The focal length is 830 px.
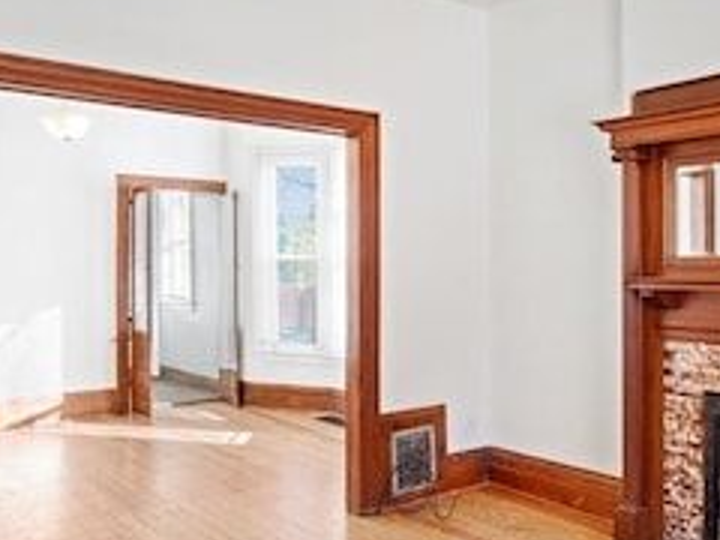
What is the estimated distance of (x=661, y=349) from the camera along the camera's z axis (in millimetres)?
3780

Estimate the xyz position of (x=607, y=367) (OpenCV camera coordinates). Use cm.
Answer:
(137, 53, 437)

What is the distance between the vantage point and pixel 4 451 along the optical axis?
6.65 m

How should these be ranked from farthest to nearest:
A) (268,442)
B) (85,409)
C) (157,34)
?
1. (85,409)
2. (268,442)
3. (157,34)

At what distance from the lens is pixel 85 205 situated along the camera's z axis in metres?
8.07

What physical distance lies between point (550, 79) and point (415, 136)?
87cm

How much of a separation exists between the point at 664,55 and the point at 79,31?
267cm

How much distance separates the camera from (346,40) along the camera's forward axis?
15.4ft

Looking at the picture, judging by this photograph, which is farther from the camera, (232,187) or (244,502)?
(232,187)

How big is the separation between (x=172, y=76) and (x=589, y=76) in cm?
218

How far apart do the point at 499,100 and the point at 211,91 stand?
6.02 feet

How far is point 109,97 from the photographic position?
4.03 meters

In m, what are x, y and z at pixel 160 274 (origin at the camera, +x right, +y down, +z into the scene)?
(-2.05, 0.05, 9.62)

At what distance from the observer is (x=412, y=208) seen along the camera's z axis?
4958 mm

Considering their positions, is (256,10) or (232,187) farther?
(232,187)

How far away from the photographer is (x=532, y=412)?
4.88 metres

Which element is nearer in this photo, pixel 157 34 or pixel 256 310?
pixel 157 34

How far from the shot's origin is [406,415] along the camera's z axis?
488 centimetres

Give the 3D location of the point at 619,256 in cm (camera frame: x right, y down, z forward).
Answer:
(137, -7, 416)

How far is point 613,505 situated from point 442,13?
10.0ft

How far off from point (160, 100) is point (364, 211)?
48.8 inches

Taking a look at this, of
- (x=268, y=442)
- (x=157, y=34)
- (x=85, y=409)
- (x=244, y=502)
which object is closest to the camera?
(x=157, y=34)

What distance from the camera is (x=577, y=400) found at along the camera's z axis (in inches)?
180
